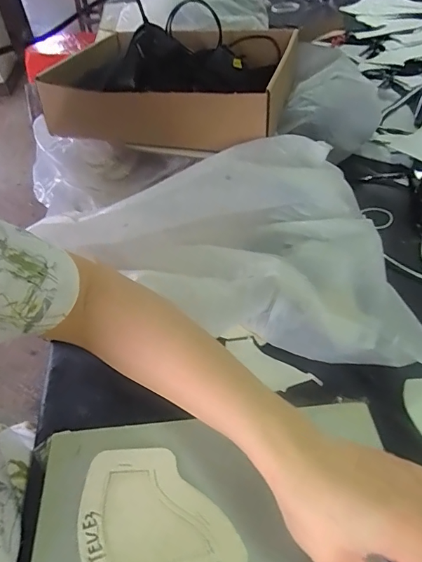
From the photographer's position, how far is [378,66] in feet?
3.171

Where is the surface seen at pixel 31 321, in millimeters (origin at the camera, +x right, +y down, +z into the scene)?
(-130, 30, 310)

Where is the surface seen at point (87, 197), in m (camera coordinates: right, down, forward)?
(-0.178, -0.120, 0.620)

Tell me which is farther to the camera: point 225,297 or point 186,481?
point 225,297

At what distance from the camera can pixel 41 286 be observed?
30.6cm

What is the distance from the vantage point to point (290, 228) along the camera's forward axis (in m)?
0.498

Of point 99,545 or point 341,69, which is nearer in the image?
point 99,545

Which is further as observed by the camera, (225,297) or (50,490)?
(225,297)

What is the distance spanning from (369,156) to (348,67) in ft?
0.492

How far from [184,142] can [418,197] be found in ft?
1.146

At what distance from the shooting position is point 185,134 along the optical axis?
55.8cm

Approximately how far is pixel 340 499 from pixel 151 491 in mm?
170

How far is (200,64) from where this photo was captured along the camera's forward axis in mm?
645

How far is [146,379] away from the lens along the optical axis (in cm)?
32.5

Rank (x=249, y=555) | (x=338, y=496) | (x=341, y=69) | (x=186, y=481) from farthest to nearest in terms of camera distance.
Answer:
(x=341, y=69), (x=186, y=481), (x=249, y=555), (x=338, y=496)

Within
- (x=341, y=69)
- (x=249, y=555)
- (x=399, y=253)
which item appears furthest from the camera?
(x=341, y=69)

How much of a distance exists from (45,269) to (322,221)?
318 mm

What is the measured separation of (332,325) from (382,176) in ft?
1.209

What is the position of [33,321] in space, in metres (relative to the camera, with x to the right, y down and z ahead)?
(-0.129, 0.030, 0.312)

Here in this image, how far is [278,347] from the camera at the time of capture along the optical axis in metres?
0.462

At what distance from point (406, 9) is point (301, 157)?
96.3 cm

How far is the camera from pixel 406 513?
0.227 meters

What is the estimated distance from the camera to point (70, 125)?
606 millimetres
